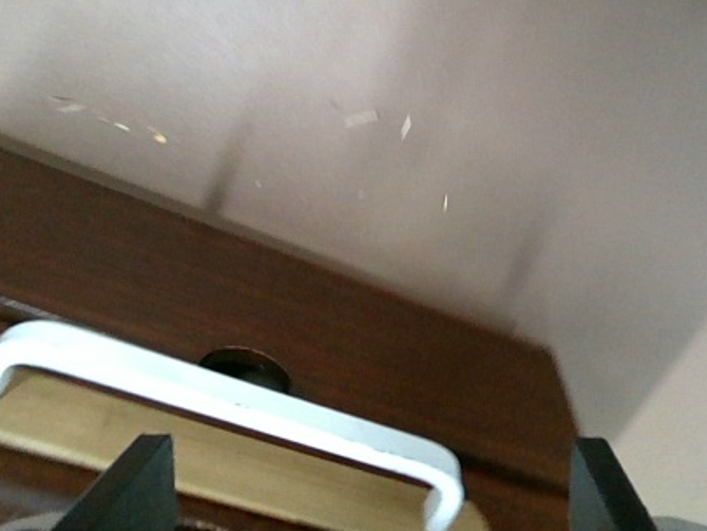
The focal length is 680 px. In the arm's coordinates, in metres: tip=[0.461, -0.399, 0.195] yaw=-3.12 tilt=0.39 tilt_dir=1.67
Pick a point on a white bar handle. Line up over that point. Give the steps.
White bar handle: pixel (84, 355)
Going straight down, the gripper lands at: (382, 138)
Error right in the picture ≈ -0.089 m
Error up in the picture ≈ -0.004 m
Picture right, in the arm's axes = (cos(yaw), sin(yaw)) = (cos(-3.12), sin(-3.12)) = (-1.000, -0.022)
Picture up, in the arm's axes = (-sin(yaw), cos(yaw)) = (0.022, -1.000)
Move = error right × picture right + error up × picture up = -0.089 × (-1.000, -0.022) + (-0.004) × (0.022, -1.000) = (0.089, 0.006) m
Goal = tip + move = (0.461, -0.399) + (0.089, 0.006) = (0.550, -0.393) m
Distance to move = √(0.089² + 0.006²) = 0.089 m
Lined up before moving (within 0.02 m)? 0.089 ≥ 0.02, so no
